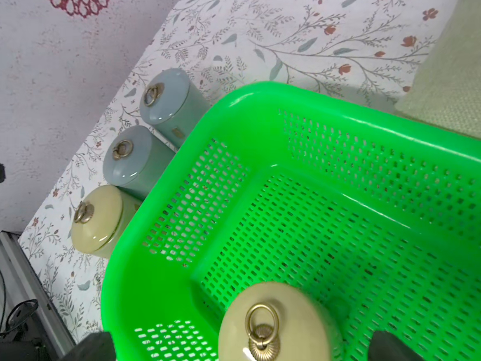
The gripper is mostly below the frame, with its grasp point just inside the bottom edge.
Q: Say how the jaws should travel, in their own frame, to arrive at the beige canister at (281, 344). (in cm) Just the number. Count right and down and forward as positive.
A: (2.5, 7.5, 5.8)
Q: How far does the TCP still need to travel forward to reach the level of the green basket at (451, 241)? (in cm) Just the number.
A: 13.4
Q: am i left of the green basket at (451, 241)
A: Yep.
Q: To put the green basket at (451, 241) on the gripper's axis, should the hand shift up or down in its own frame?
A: down
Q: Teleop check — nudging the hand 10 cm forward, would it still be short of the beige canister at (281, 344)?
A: Nope.
